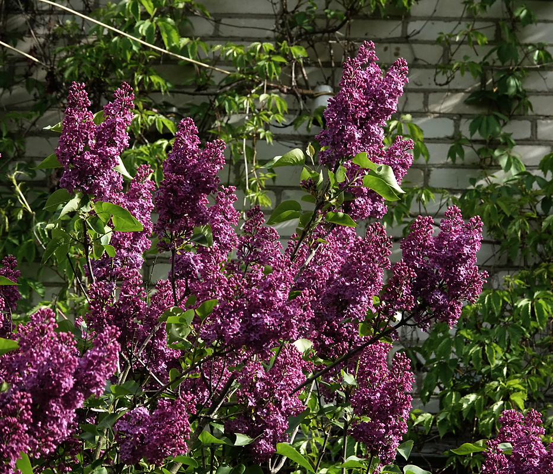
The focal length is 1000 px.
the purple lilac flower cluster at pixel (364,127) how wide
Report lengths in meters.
0.11
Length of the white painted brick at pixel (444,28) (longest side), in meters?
0.26
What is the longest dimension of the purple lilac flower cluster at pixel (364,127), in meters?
0.22
